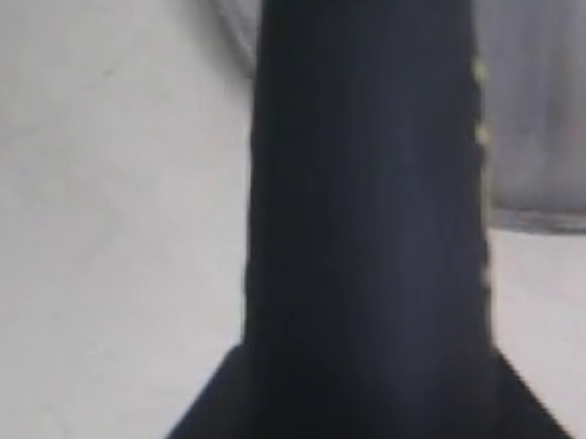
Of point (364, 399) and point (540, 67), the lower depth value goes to point (364, 399).
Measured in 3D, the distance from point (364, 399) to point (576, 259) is 158 mm.
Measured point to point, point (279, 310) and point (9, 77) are 230 mm apart.
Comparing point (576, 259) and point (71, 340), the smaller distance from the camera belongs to point (576, 259).
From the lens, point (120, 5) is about 287 mm away.
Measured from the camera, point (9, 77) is 292 mm away.
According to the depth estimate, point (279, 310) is 83 mm from the camera.
